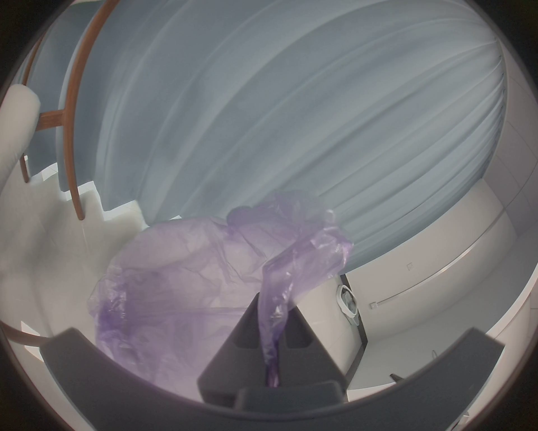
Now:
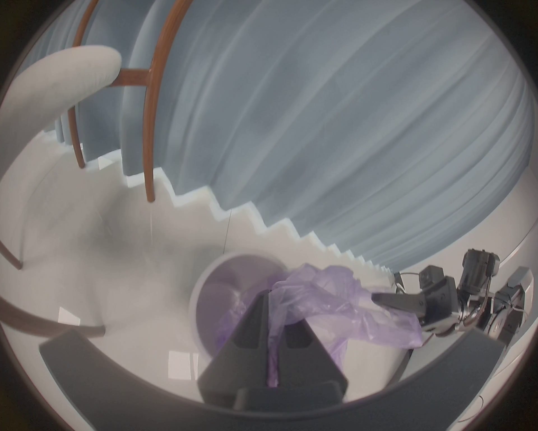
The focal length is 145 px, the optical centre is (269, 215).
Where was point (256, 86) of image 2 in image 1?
[167, 108]
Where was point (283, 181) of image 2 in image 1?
[203, 198]
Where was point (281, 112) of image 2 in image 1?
[185, 137]
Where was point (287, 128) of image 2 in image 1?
[192, 153]
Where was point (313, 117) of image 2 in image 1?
[223, 139]
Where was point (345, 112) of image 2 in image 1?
[259, 132]
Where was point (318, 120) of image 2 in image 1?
[231, 140]
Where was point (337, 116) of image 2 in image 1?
[252, 136]
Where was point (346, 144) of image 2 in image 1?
[258, 165]
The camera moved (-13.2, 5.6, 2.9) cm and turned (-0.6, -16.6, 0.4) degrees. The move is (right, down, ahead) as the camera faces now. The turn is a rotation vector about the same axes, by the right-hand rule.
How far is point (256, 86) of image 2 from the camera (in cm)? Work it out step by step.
Same point in image 1: (167, 108)
Lens distortion: too large to triangulate
Depth by eye ≈ 27.7 cm
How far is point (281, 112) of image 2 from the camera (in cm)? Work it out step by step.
Same point in image 1: (185, 137)
Lens distortion: too large to triangulate
Depth by eye ≈ 28.7 cm
